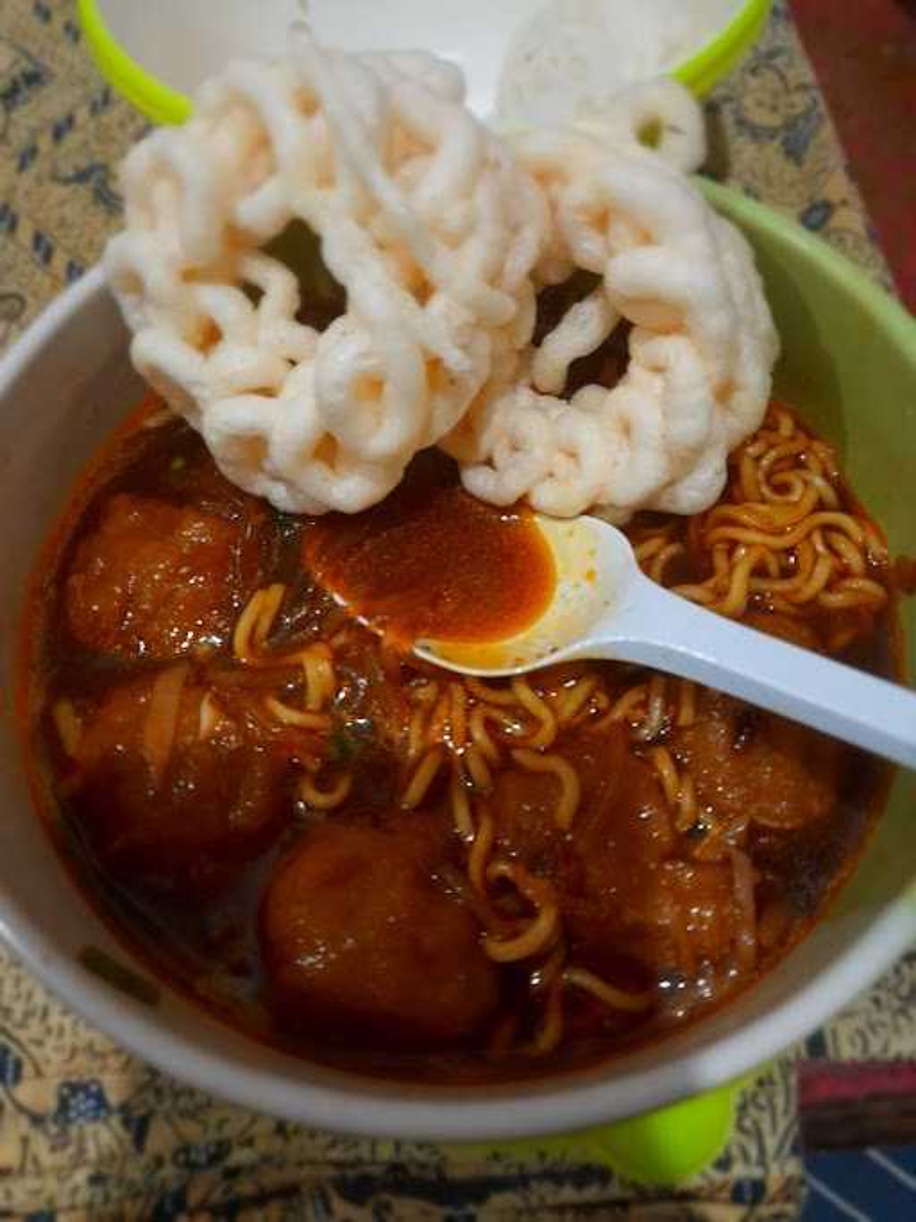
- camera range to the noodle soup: 28.0 centimeters
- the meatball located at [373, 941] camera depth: 25.4 centimeters
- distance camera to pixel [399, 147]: 26.0 centimeters
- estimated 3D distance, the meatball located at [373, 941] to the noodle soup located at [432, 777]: 3.6 centimeters
